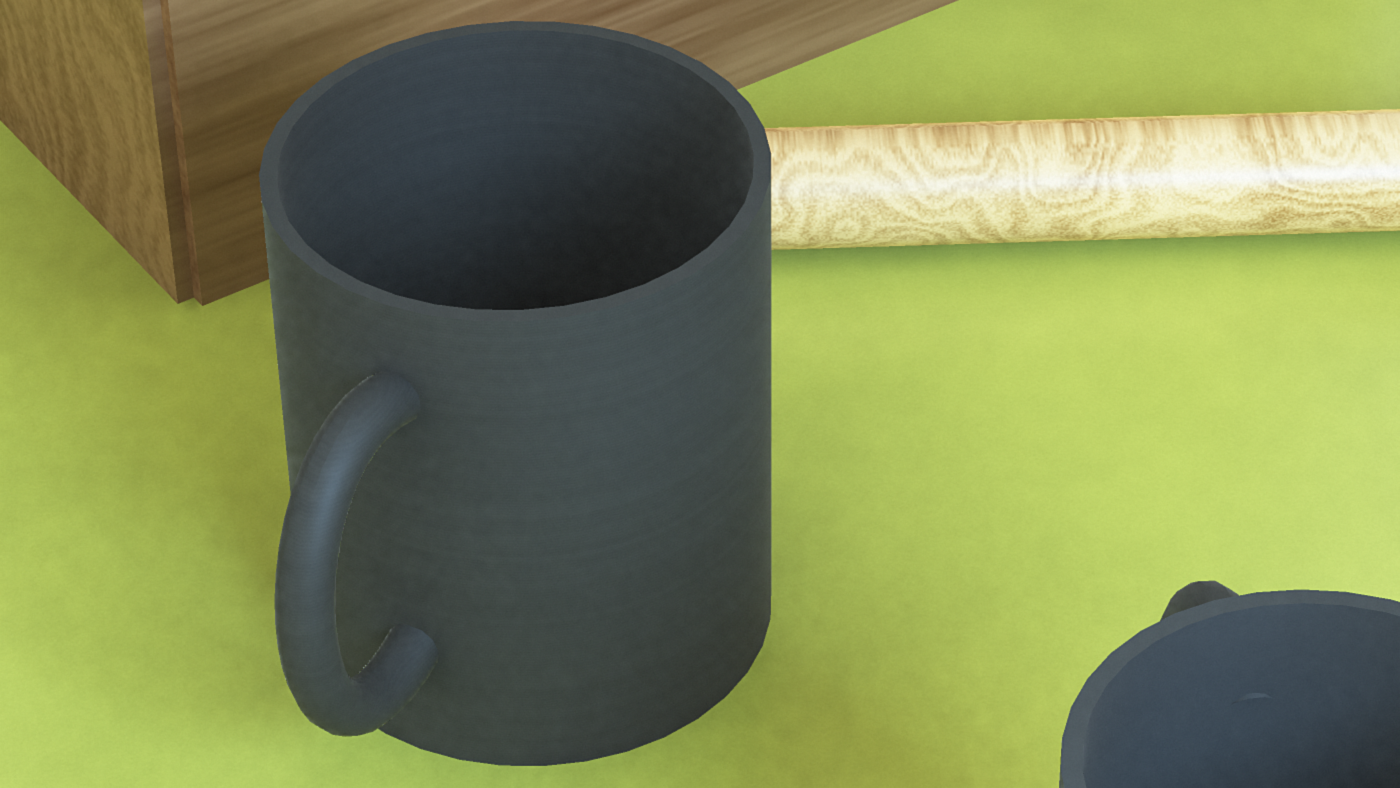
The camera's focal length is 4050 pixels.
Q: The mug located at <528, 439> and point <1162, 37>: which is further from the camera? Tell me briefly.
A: Point <1162, 37>, it's more distant.
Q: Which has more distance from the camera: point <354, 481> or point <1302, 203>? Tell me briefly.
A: Point <1302, 203>, it's more distant.
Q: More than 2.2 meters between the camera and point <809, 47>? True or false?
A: False.
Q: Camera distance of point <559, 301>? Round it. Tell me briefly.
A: Its depth is about 0.76 meters.
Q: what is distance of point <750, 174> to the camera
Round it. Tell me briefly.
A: About 0.70 meters from the camera.
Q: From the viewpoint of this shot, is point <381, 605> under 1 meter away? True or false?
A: True.
